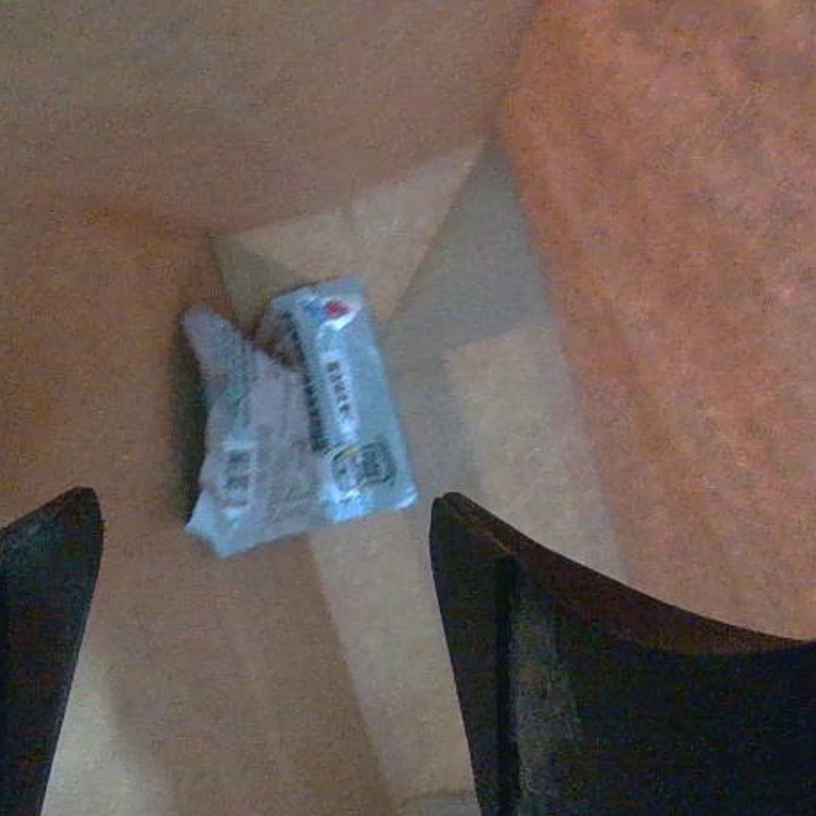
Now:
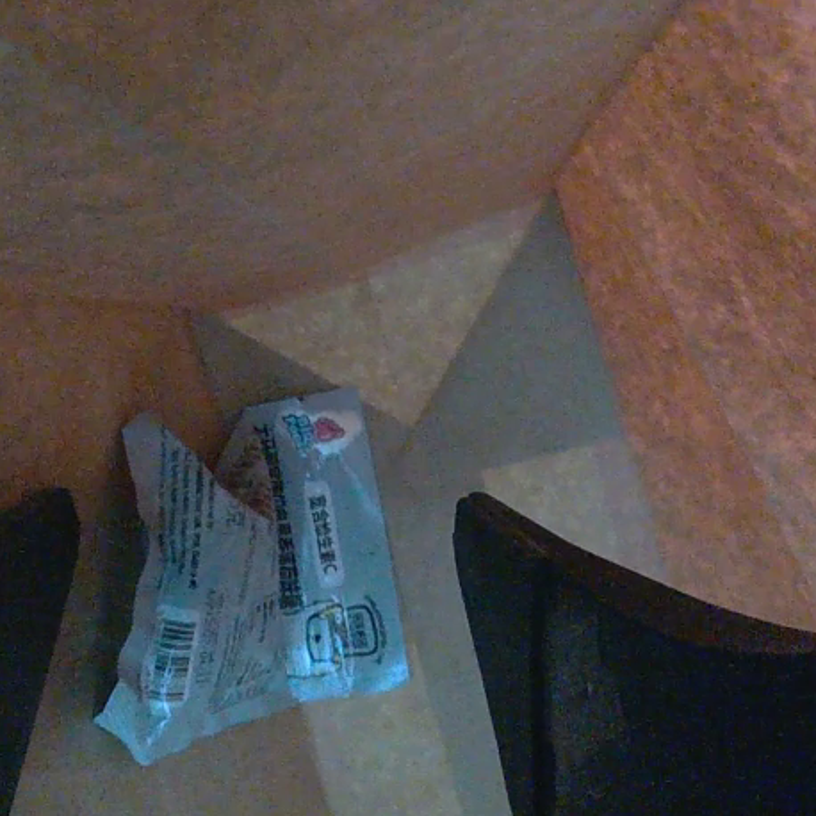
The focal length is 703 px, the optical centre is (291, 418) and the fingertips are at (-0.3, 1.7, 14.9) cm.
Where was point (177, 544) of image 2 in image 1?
[232, 395]
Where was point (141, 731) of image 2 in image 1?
[220, 529]
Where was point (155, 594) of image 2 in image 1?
[221, 431]
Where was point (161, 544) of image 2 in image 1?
[220, 395]
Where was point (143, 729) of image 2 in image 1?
[222, 528]
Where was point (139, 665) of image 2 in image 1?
[215, 481]
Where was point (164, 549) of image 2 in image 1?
[223, 398]
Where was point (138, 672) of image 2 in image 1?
[214, 486]
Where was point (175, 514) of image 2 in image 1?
[228, 373]
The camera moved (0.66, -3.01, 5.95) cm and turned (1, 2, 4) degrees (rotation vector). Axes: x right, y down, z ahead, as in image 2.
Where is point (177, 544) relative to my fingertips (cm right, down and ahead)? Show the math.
Match in image 1: (232, 395)
Lens distortion: small
With the camera's turn undone = (232, 395) rotated by (-1, -2, -4) degrees = (206, 412)
Shift in y = 412 - 544 = -132 px
Pixels from centre = 412 - 418 = -6 px
Depth = (focal length * move down - pixels from centre * move ahead) / shift = (703 * (-3.01) - (-6) * 5.95) / (-132) = (-2116.03 - (-35.7)) / (-132) = -2080.33 / (-132) = 15.8 cm
Right of the camera = (x - centre x) * depth / focal length = (177 - 291) * 15.8 / 703 = -2.6 cm
Down from the camera = (y - centre y) * depth / focal length = (544 - 418) * 15.8 / 703 = 2.8 cm
Offset = (right, down, depth) - fingertips = (-2.6, 2.8, 15.8) - (-0.3, 1.7, 14.9) = (-2.3, 1.1, 0.9) cm
Between the fingers? maybe
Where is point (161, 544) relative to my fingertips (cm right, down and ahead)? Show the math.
Match in image 1: (220, 395)
Lens distortion: small
With the camera's turn undone = (220, 395) rotated by (-1, -2, -4) degrees = (194, 413)
Shift in y = 413 - 544 = -131 px
Pixels from centre = 413 - 418 = -5 px
Depth = (focal length * move down - pixels from centre * move ahead) / shift = (703 * (-3.01) - (-5) * 5.95) / (-131) = (-2116.03 - (-29.75)) / (-131) = -2086.28 / (-131) = 15.9 cm
Right of the camera = (x - centre x) * depth / focal length = (161 - 291) * 15.9 / 703 = -2.9 cm
Down from the camera = (y - centre y) * depth / focal length = (544 - 418) * 15.9 / 703 = 2.8 cm
Offset = (right, down, depth) - fingertips = (-2.9, 2.8, 15.9) - (-0.3, 1.7, 14.9) = (-2.6, 1.1, 1.0) cm
Between the fingers? maybe
